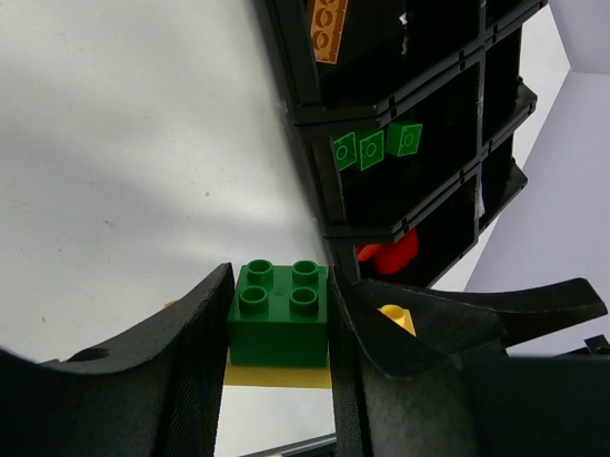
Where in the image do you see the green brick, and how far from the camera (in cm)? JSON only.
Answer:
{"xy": [278, 307], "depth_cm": 13.4}

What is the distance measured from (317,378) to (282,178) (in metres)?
0.265

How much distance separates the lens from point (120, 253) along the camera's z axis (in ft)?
1.011

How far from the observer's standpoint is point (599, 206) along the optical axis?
71.7 cm

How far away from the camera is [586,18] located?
624mm

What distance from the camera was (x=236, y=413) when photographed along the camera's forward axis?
47.2cm

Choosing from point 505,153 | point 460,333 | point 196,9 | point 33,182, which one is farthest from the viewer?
point 505,153

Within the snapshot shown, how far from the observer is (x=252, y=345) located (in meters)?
0.133

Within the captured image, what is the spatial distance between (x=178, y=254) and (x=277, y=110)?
0.464 feet

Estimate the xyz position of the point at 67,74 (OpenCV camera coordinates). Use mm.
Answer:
(-136, -88, 242)

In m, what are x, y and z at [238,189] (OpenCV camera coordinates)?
(-0.055, -0.033, 0.359)

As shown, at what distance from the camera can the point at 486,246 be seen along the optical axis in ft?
2.669

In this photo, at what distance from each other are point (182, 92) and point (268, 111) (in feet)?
0.254

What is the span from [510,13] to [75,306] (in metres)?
0.444

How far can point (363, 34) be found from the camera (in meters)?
0.381

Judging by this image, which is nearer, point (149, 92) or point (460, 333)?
point (460, 333)

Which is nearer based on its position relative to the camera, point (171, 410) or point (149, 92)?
point (171, 410)

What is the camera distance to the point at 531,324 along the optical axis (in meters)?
0.210
